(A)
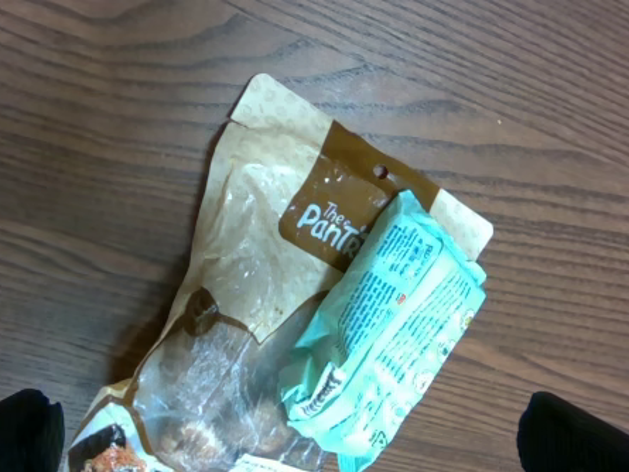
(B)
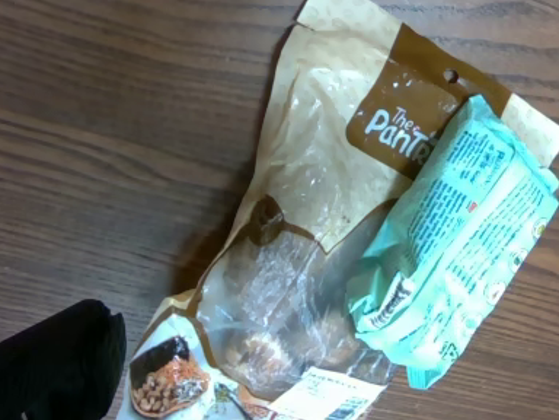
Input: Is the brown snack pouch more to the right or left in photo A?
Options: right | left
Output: left
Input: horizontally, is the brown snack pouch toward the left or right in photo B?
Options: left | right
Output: right
